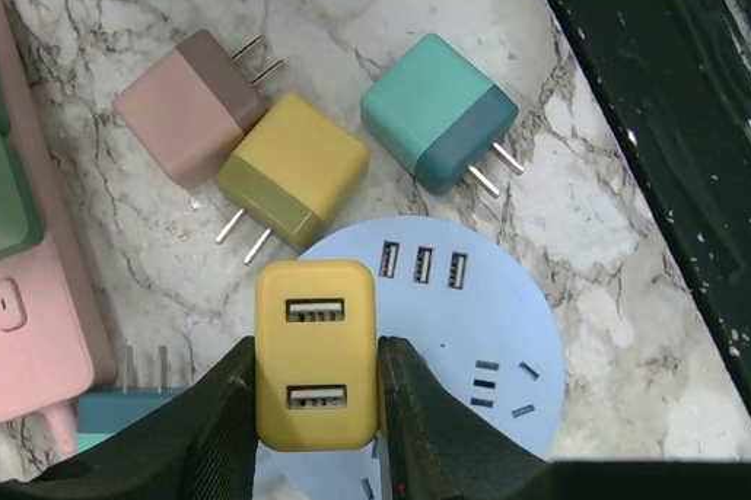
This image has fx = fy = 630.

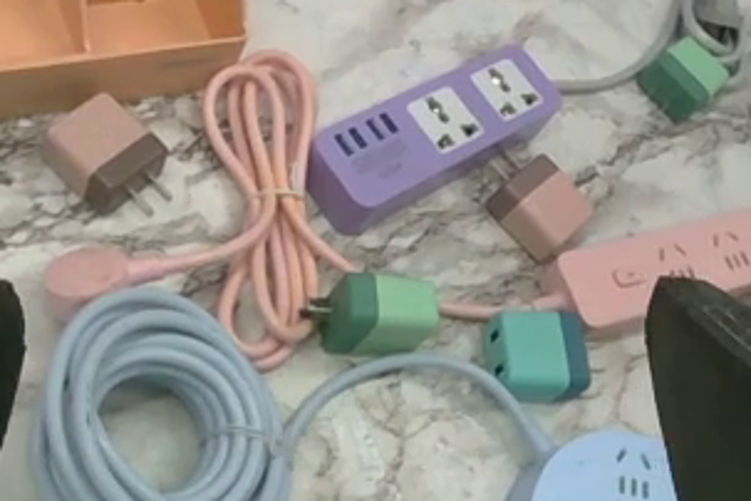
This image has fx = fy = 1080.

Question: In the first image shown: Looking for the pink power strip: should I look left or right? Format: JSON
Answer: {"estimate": "left"}

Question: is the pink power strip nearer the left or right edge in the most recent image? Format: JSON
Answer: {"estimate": "right"}

